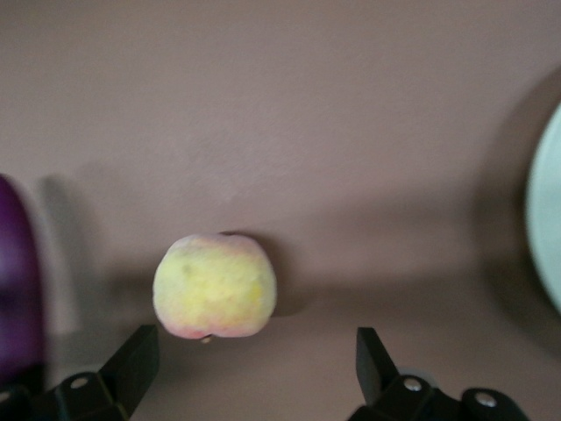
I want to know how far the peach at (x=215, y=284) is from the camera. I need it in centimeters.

about 19.4cm

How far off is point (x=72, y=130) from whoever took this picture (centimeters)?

about 28.3cm

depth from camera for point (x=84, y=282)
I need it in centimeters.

about 29.2cm

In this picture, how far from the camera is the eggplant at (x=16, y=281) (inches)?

about 8.0in

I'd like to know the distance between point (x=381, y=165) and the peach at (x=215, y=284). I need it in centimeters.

about 14.0cm

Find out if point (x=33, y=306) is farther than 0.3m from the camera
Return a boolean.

false

